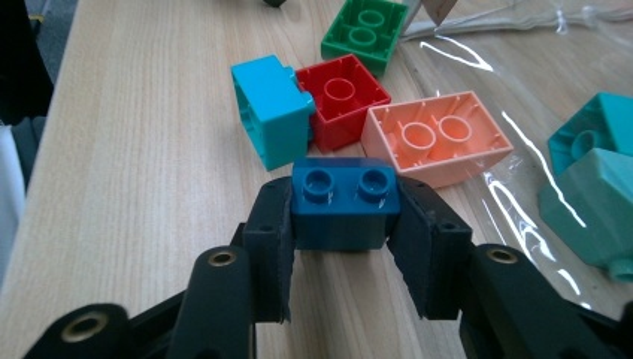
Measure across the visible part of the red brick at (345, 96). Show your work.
Actual size ≈ 3.6 cm
Edge pixels: (334, 60), (358, 139)
Apparent size = √((358 - 334)² + (139 - 60)²) = 83 px
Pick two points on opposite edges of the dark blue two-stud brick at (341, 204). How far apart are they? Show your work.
Actual size ≈ 2.9 cm
Edge pixels: (293, 204), (399, 204)
Apparent size = 399 - 293 = 106 px
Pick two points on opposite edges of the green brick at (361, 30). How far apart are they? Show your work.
Actual size ≈ 3.2 cm
Edge pixels: (334, 21), (396, 42)
Apparent size = √((396 - 334)² + (42 - 21)²) = 65 px
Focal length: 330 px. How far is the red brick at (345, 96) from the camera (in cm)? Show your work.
Distance from the camera = focal length × actual size / apparent size = 330 × 3.6 / 83 = 14.3 cm
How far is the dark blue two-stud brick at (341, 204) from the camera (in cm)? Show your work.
Distance from the camera = focal length × actual size / apparent size = 330 × 2.9 / 106 = 9.0 cm
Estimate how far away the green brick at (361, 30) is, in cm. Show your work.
Distance from the camera = focal length × actual size / apparent size = 330 × 3.2 / 65 = 16.2 cm
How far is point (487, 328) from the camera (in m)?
0.064
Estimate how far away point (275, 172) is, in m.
0.137
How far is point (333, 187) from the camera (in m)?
0.087
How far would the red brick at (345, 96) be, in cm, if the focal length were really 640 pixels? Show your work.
Distance from the camera = focal length × actual size / apparent size = 640 × 3.6 / 83 = 27.8 cm
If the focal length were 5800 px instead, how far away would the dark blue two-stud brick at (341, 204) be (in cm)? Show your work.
Distance from the camera = focal length × actual size / apparent size = 5800 × 2.9 / 106 = 158.7 cm
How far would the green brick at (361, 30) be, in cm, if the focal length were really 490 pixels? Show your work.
Distance from the camera = focal length × actual size / apparent size = 490 × 3.2 / 65 = 24.1 cm
